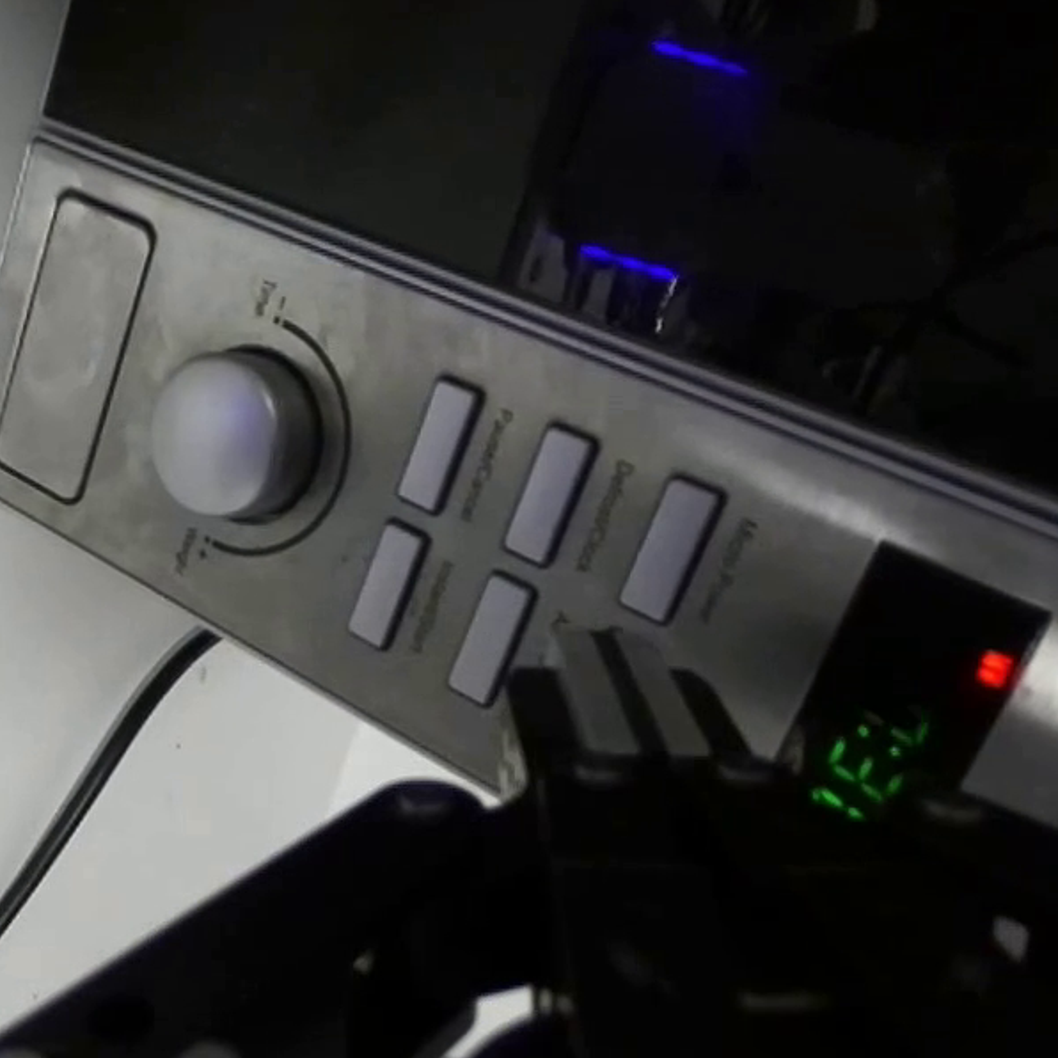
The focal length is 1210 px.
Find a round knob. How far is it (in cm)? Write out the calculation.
Position in the image: (229, 435)
Opposite edges: (236, 350), (236, 521)
Size in the image = 521 − 350 = 171 px
Real size ≈ 3.0 cm
Depth = focal length × real size / size in the image = 1210 × 3.0 / 171 = 21.2 cm
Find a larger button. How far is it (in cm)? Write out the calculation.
Position in the image: (670, 547)
Opposite edges: (642, 614), (698, 485)
Size in the image = √((698 − 642)² + (614 − 485)²) = 141 px
Real size ≈ 2.2 cm
Depth = focal length × real size / size in the image = 1210 × 2.2 / 141 = 18.9 cm
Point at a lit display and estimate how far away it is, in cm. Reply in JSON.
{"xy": [916, 675], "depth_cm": 17.5}
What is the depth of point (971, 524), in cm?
17.0
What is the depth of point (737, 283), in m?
0.18
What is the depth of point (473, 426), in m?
0.20
